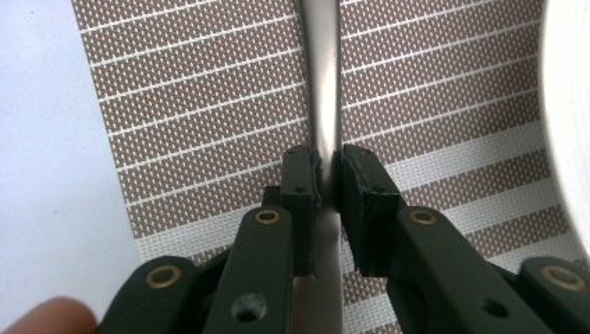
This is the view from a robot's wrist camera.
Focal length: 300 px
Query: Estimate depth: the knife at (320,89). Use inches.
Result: 4.1 inches.
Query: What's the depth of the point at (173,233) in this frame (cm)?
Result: 10.7 centimetres.
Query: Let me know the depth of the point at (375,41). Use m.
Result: 0.115 metres.
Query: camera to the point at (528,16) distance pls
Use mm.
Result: 119 millimetres.
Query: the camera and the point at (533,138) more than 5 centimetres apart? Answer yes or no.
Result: Yes.
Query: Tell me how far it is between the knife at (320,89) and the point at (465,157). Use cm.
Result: 6.3 centimetres.
